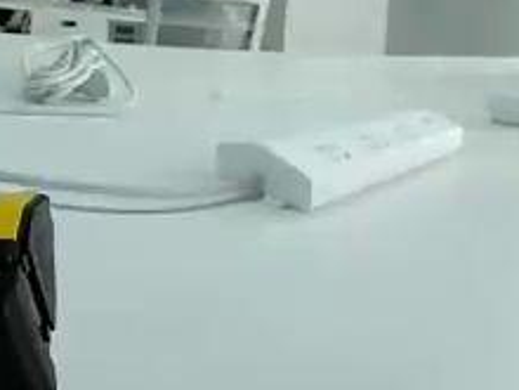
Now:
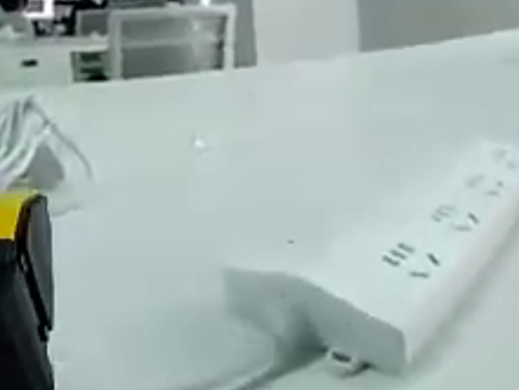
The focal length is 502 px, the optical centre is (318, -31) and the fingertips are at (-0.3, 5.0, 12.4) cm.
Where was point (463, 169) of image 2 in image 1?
[397, 121]
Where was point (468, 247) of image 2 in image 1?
[378, 159]
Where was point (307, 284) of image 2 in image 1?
[267, 152]
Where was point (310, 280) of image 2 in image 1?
[268, 148]
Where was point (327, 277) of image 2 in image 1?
[279, 148]
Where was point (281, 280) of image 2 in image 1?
[252, 149]
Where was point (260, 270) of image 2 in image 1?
[239, 142]
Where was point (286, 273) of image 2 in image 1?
[255, 143]
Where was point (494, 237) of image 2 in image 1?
[400, 162]
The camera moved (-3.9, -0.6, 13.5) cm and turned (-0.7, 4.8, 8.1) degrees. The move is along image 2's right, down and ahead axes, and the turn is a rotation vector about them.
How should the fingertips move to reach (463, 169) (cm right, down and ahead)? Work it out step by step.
Same point in image 1: (397, 121)
Lens distortion: too large to triangulate
Estimated depth ≈ 27.4 cm
Right of the camera ≈ 8.7 cm
Down from the camera ≈ 11.9 cm
Offset = (right, down, depth) - fingertips = (8.7, 11.9, 27.4) - (-0.3, 5.0, 12.4) = (9.0, 6.9, 15.0) cm
Between the fingers? no
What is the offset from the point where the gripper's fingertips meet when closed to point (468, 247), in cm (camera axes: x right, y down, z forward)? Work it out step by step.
Same point in image 1: (378, 159)
Lens distortion: too large to triangulate
Estimated depth ≈ 19.5 cm
Right of the camera ≈ 6.8 cm
Down from the camera ≈ 12.5 cm
Offset = (right, down, depth) - fingertips = (6.8, 12.5, 19.5) - (-0.3, 5.0, 12.4) = (7.1, 7.5, 7.1) cm
Between the fingers? no
